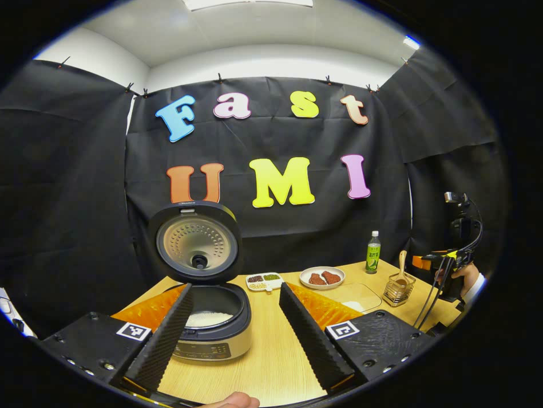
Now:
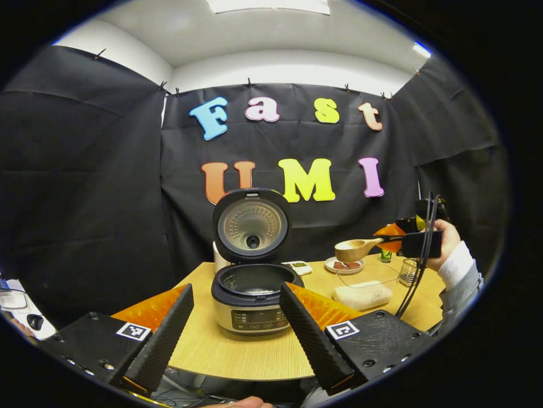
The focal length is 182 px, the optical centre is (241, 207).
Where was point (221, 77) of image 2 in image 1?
[195, 74]
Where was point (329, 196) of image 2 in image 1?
[308, 198]
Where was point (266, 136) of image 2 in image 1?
[236, 135]
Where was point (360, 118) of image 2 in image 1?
[343, 111]
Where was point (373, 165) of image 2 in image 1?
[357, 163]
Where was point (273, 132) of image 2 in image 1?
[244, 130]
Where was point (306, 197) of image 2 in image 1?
[282, 201]
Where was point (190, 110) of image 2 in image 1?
[156, 111]
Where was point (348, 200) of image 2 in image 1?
[330, 202]
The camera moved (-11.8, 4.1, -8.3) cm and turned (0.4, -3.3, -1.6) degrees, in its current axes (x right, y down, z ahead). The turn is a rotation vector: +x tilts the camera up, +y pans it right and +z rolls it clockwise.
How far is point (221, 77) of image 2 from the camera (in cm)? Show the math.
Same point in image 1: (195, 74)
Lens distortion: too large to triangulate
Depth by eye ≈ 103.7 cm
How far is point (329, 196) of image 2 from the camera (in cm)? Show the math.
Same point in image 1: (308, 198)
Lens distortion: too large to triangulate
Depth by eye ≈ 102.3 cm
